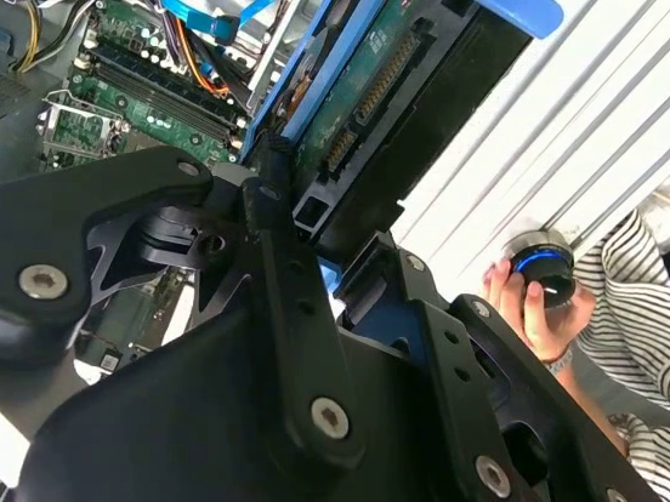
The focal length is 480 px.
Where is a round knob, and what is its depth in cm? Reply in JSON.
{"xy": [540, 254], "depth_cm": 48.0}
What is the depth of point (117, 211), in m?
0.087
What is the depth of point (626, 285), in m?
0.699
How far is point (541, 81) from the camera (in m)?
0.422
